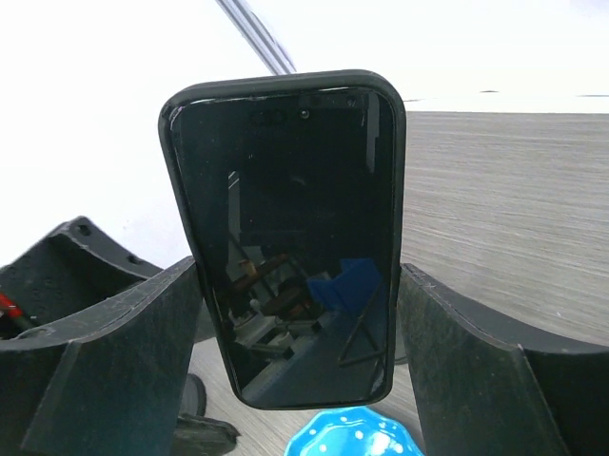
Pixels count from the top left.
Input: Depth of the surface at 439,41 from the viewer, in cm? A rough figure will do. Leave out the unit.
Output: 55
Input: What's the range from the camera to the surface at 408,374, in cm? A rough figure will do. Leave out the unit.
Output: 43
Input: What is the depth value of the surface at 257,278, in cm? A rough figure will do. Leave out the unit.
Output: 14
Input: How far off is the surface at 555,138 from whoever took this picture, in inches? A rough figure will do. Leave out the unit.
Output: 19
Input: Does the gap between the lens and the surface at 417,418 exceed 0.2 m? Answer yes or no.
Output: yes
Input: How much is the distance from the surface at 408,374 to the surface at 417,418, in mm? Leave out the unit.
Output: 46
